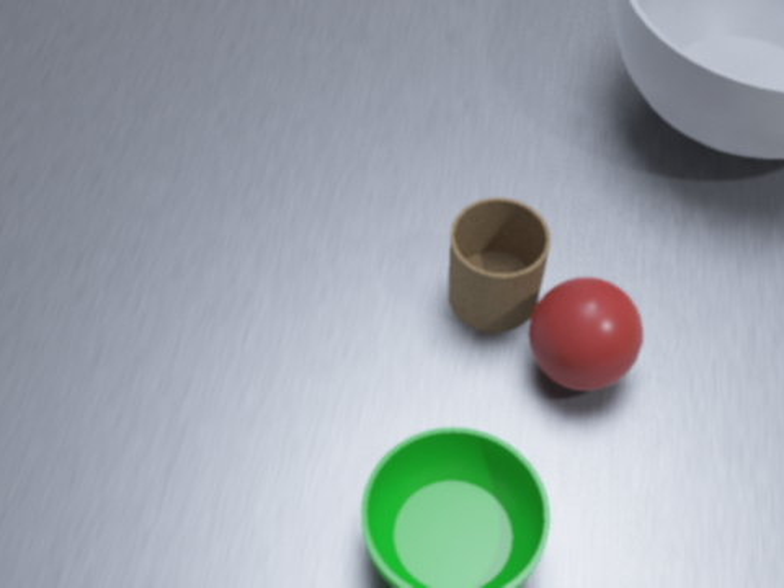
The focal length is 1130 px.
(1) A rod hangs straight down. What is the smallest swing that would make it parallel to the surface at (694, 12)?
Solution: 44 deg
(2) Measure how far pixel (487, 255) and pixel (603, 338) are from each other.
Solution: 10.3cm
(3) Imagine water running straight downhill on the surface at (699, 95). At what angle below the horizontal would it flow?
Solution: 86 deg
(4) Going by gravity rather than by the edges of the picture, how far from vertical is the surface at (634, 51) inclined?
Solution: 9 deg
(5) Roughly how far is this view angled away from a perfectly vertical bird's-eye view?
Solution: 35 deg
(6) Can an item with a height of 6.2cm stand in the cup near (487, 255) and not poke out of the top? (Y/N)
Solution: N
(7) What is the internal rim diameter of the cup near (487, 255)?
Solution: 4.7cm
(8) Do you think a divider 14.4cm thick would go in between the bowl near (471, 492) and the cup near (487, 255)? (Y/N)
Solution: N
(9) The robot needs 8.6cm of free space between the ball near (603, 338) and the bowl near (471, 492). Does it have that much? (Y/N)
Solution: N
